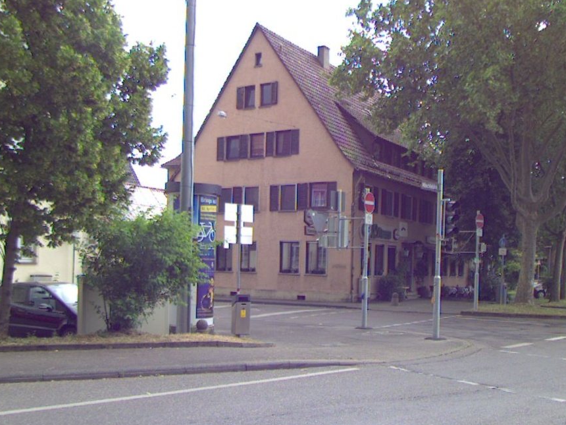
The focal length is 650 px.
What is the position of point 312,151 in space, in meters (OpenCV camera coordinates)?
(1.49, -2.99, 33.90)

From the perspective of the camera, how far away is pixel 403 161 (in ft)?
133

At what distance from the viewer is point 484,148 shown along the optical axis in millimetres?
35377

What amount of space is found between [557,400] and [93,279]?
26.1ft

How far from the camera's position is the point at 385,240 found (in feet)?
119

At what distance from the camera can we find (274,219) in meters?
34.9

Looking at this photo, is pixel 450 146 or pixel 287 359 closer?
pixel 287 359

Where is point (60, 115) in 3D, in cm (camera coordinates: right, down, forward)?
(-352, -145, 1040)

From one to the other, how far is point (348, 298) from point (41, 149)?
2242cm

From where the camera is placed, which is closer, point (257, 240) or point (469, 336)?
point (469, 336)

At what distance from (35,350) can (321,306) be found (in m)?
17.5

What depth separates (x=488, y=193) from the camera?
118 feet

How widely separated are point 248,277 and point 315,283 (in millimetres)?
4300

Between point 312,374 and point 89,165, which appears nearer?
point 312,374

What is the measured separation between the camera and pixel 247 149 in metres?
36.4

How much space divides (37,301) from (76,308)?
2508 millimetres

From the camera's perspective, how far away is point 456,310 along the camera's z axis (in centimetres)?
2572

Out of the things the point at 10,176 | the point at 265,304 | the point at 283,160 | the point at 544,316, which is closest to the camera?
the point at 10,176

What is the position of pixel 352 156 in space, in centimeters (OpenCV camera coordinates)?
(349, -267, 3295)

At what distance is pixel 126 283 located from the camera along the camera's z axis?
12.1 meters

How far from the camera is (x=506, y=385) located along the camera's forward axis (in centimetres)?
892

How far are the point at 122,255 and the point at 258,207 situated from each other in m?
22.8

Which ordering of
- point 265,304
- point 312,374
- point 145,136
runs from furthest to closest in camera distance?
point 265,304 → point 145,136 → point 312,374
